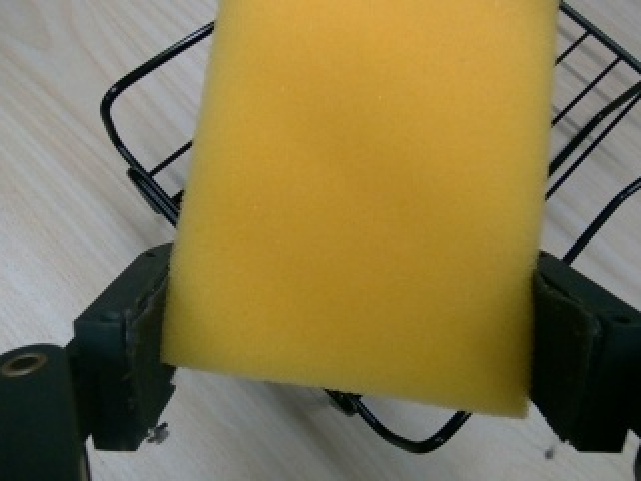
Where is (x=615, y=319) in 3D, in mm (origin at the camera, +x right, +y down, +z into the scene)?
(45, 12, 68)

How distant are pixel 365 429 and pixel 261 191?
12.4cm

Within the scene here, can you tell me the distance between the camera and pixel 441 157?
81 millimetres

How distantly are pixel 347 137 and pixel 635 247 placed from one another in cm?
19.2

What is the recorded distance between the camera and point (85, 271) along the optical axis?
0.176m

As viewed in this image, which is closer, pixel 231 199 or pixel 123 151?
pixel 231 199

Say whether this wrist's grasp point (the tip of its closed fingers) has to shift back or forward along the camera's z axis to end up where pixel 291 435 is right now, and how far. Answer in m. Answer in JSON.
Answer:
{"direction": "forward", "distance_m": 0.053}

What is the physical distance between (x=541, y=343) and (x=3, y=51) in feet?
0.838

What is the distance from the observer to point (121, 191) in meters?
0.188

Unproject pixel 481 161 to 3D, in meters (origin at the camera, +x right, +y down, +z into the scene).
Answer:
(0.030, -0.015, 0.081)

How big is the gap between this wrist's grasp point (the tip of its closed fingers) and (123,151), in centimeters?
9.6

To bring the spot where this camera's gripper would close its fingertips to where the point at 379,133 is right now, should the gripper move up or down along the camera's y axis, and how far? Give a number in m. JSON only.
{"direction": "up", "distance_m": 0.026}

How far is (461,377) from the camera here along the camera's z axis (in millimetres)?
79

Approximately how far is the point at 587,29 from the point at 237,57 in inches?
7.67

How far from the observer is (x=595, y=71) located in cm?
23.9

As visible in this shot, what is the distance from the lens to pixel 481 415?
176 mm

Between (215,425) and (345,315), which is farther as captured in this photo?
(215,425)

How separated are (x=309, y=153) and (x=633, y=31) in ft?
0.874

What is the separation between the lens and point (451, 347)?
3.13 inches

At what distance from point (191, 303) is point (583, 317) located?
66 mm

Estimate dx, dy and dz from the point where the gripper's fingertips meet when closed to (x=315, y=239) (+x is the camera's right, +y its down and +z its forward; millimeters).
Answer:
(-5, -7, -33)

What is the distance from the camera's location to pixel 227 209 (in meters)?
0.080

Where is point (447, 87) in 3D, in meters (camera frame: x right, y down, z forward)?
(0.024, -0.029, 0.082)

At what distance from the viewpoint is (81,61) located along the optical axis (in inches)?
8.12

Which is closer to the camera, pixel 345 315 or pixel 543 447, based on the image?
pixel 345 315
